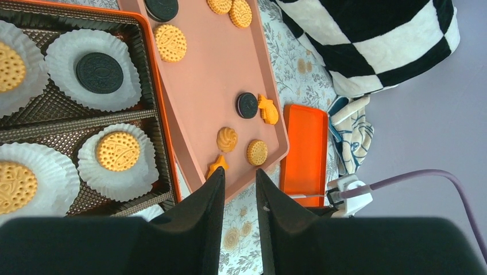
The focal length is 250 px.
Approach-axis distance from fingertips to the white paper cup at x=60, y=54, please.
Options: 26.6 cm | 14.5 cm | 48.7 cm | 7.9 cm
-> 14.5 cm
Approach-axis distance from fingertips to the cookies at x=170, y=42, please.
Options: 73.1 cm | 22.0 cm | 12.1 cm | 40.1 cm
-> 22.0 cm
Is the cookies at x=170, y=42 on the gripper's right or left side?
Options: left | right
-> left
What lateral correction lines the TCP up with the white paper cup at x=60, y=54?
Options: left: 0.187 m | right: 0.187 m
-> left: 0.187 m
